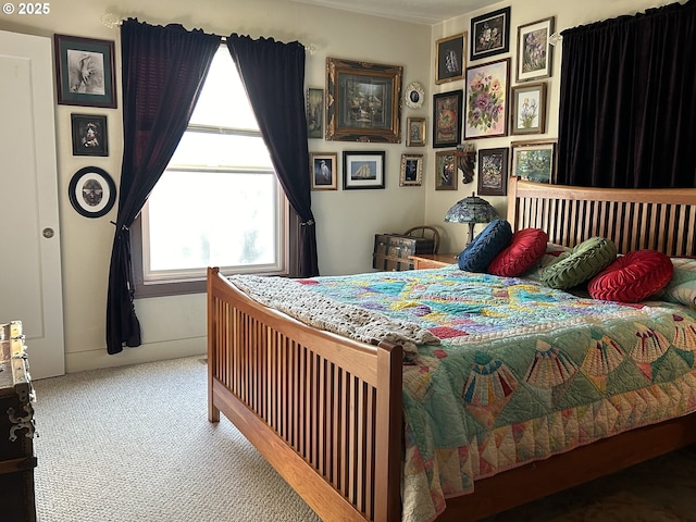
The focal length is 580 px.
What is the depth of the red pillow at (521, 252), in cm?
332.8
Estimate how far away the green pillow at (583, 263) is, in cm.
291.8
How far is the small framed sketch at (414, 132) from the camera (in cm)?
494.1
